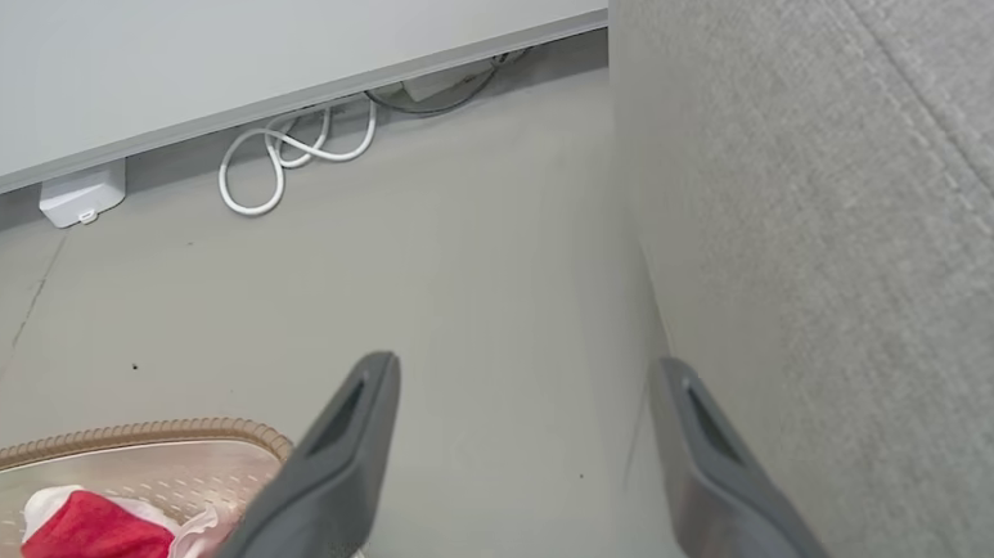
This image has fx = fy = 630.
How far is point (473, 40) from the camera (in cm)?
67.0
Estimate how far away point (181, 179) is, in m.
0.77
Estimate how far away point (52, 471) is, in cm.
37.3
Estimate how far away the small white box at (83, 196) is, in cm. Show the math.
Real size ≈ 10.2 cm
Opposite edges: (41, 209), (125, 185)
Apparent size = √((125 − 41)² + (209 − 185)²) = 87 px
Distance = focal length × real size ÷ apparent size = 630 × 10.2 ÷ 87 = 73.9 cm
